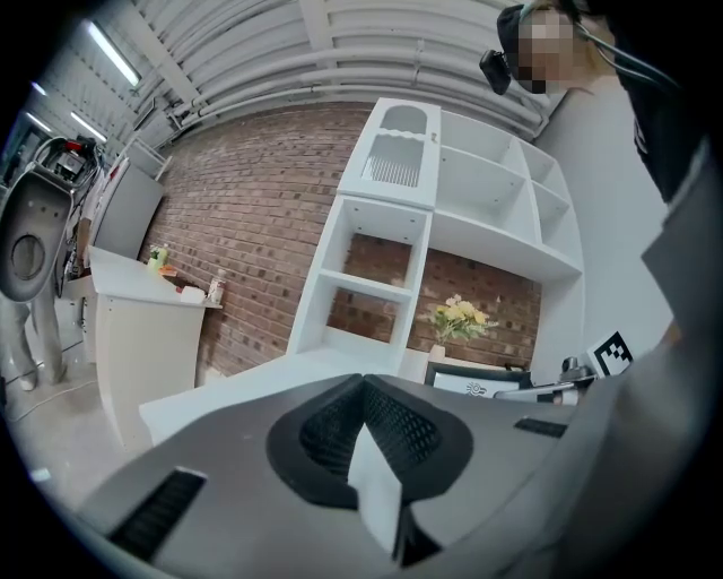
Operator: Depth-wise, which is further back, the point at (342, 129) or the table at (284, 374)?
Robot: The point at (342, 129).
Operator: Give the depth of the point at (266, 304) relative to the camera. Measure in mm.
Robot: Roughly 771 millimetres.
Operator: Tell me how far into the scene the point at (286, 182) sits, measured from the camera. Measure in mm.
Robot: Roughly 882 millimetres.
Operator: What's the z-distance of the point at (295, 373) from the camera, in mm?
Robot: Roughly 332 millimetres.
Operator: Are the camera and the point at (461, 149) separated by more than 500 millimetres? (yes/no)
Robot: Yes.
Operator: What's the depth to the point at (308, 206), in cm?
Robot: Roughly 83.9 centimetres.
